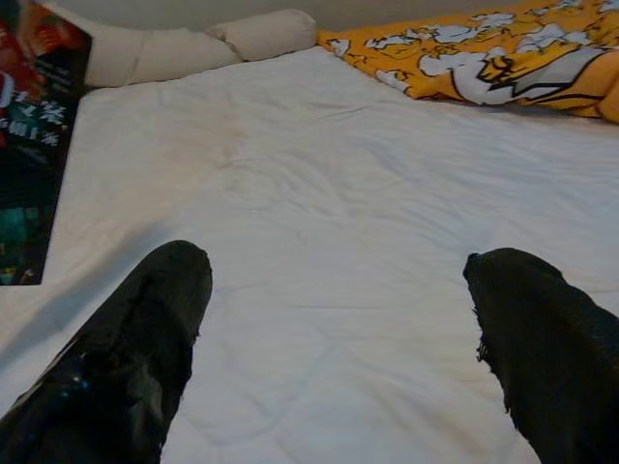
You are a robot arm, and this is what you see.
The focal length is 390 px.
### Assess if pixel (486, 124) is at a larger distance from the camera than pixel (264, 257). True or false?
True

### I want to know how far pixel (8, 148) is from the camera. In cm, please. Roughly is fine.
27 cm

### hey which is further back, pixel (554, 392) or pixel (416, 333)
Pixel (416, 333)

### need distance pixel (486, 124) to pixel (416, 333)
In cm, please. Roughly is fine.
40 cm

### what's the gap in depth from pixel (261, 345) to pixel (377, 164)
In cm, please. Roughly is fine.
21 cm

